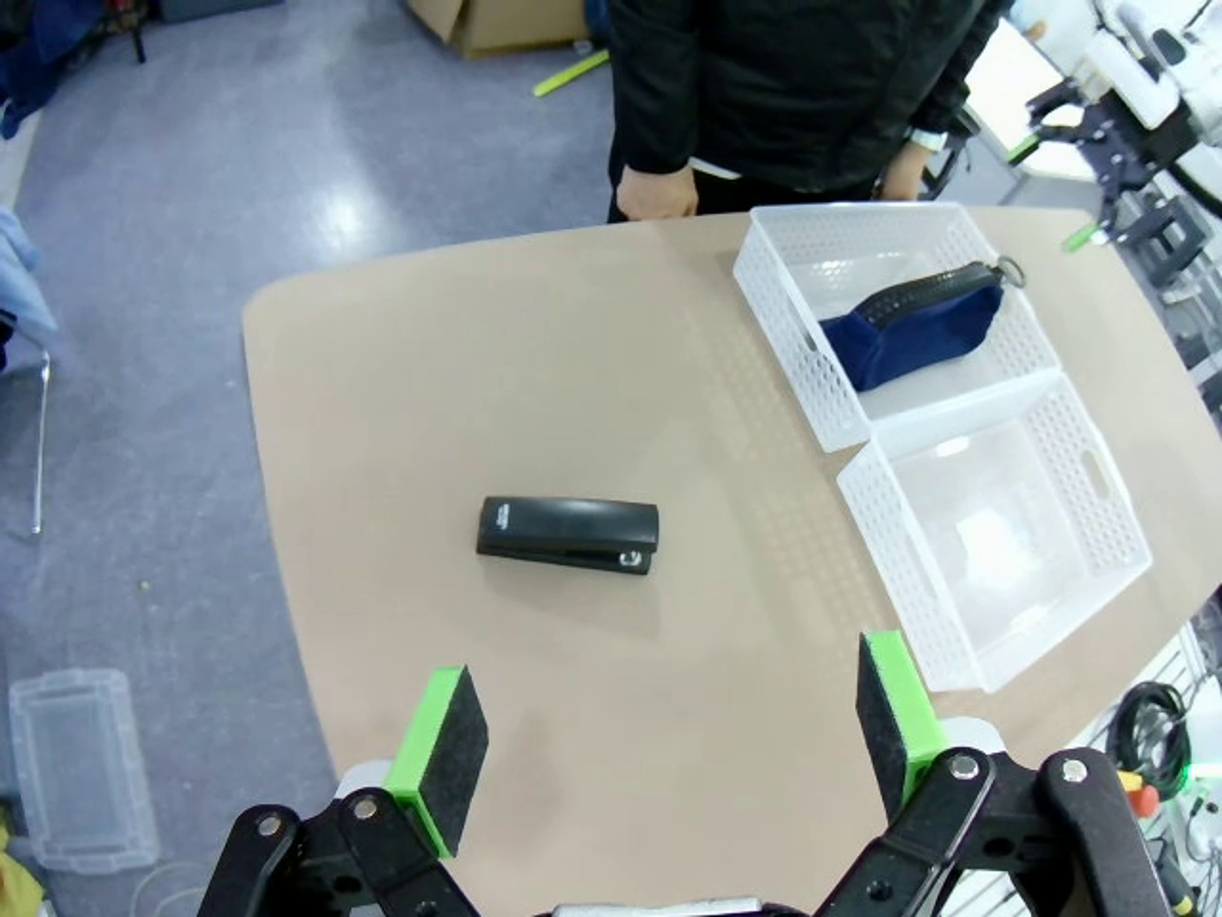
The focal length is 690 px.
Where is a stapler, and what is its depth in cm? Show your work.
Position in the image: (568, 533)
Edges: (480, 521), (656, 541)
Span in the image = sqrt((656 - 480)^2 + (541 - 521)^2) = 177 px
Actual span: about 11.2 cm
Distance = focal length * actual span / span in the image = 690 * 11.2 / 177 = 43.7 cm
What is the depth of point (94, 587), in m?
1.13
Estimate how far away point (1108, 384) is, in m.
0.72
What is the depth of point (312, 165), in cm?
168.7
